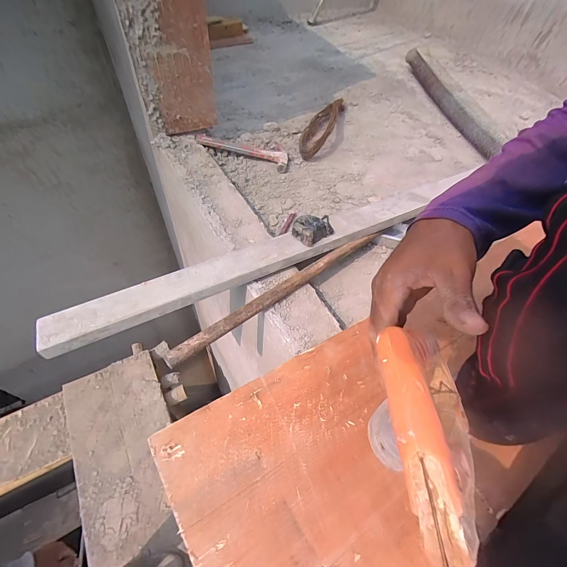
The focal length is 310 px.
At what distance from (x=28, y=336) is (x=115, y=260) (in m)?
0.58

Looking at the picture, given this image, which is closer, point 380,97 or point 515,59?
point 380,97

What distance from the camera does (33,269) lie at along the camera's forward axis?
4.596ft

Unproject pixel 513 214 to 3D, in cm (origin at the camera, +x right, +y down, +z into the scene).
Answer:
(22.2, -6.7, 29.9)

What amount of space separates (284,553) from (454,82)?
1.78 meters

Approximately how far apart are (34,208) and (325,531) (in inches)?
57.38

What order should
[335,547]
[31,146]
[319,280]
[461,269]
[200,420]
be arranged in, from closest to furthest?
[461,269], [335,547], [200,420], [319,280], [31,146]

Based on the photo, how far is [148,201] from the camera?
1488mm

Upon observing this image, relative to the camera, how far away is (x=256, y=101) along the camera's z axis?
3.932ft

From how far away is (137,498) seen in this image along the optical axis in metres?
1.37

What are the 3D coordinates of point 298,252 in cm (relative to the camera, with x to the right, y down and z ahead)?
(3.2, -6.5, 64.7)

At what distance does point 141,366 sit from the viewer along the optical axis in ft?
5.54

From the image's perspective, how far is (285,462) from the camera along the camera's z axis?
43.6 centimetres

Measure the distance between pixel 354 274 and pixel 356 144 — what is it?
57.1 centimetres

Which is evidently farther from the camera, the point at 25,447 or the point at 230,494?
the point at 25,447

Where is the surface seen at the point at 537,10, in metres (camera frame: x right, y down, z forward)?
(0.988, -1.061, 1.208)

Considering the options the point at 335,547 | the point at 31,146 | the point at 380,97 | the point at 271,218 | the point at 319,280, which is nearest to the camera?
the point at 335,547

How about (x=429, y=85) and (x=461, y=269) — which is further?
(x=429, y=85)

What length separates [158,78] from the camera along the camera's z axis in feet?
2.65

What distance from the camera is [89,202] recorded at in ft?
4.35

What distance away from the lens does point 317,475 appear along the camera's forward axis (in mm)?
432

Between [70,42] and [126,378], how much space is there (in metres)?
1.43

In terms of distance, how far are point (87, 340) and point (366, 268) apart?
59.0cm
